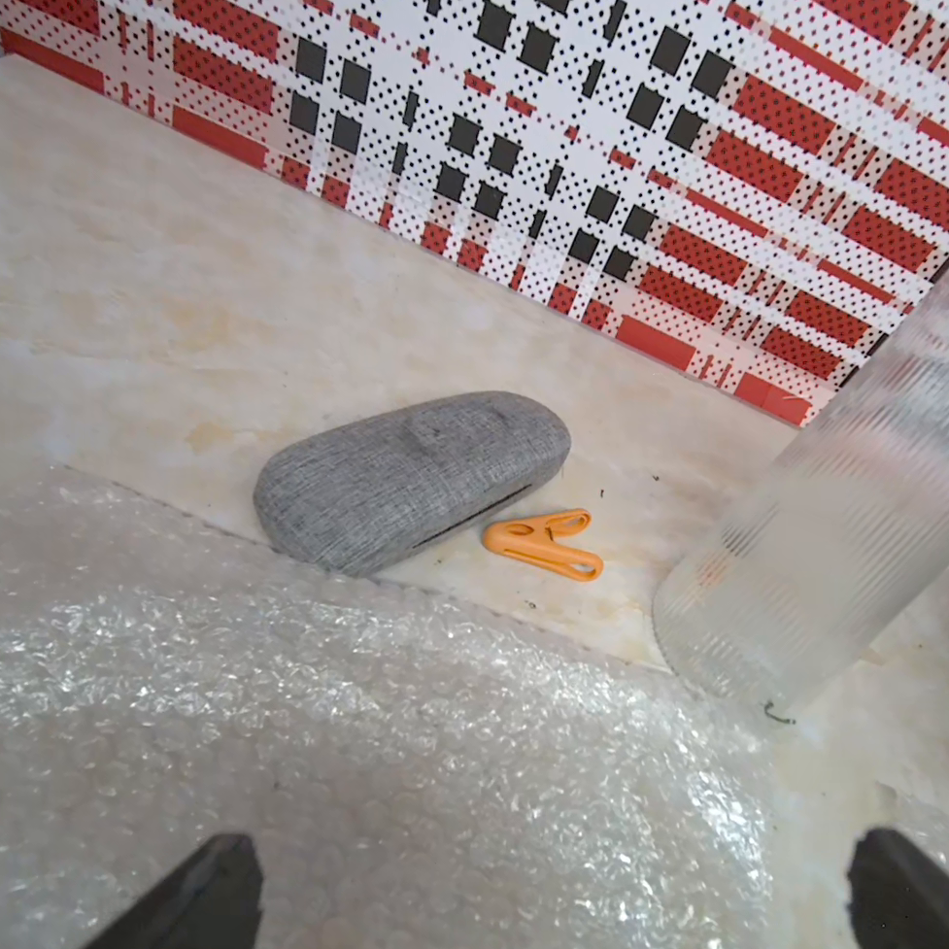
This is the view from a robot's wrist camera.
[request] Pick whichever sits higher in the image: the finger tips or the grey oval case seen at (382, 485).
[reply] the grey oval case seen at (382, 485)
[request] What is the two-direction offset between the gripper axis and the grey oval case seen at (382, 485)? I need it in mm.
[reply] left by 66 millimetres, down by 27 millimetres
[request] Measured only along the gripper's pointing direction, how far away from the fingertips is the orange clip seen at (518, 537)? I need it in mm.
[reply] 207 millimetres
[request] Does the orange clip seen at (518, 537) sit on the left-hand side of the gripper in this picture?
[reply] yep
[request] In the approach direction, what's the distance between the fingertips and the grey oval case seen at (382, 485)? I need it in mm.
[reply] 175 millimetres
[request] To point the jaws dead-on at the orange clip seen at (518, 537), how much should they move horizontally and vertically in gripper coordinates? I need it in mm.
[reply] left by 13 millimetres, down by 69 millimetres
